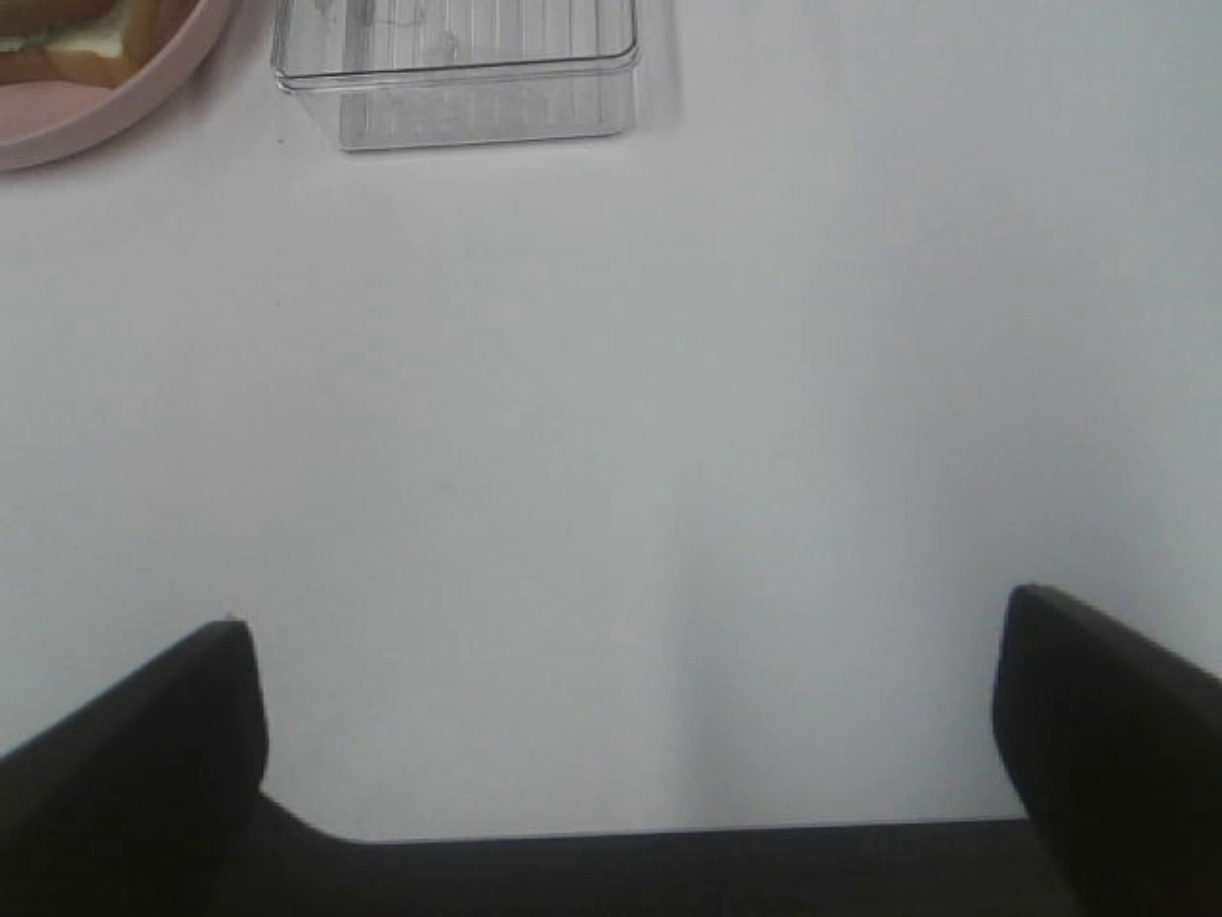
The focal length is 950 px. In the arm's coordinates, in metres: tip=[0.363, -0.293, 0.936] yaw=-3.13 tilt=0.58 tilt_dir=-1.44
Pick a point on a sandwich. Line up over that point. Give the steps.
Sandwich: at (67, 35)
Spot straight below the gripper: (641, 643)
Offset right in the picture ≈ -0.226 m
Offset up in the picture ≈ 0.237 m
Picture right, in the arm's axes = (cos(yaw), sin(yaw)) = (cos(-3.13), sin(-3.13)) = (-1.000, -0.012)
Picture up, in the arm's axes = (-sin(yaw), cos(yaw)) = (0.012, -1.000)
Move = offset right × picture right + offset up × picture up = -0.226 × (-1.000, -0.012) + 0.237 × (0.012, -1.000) = (0.229, -0.234) m
Target = tip + move = (0.363, -0.293) + (0.229, -0.234) = (0.592, -0.527) m
Length of the move = √(0.229² + (-0.234)²) = 0.327 m
Lined up already (within 0.02 m)? 0.327 ≥ 0.02, so no
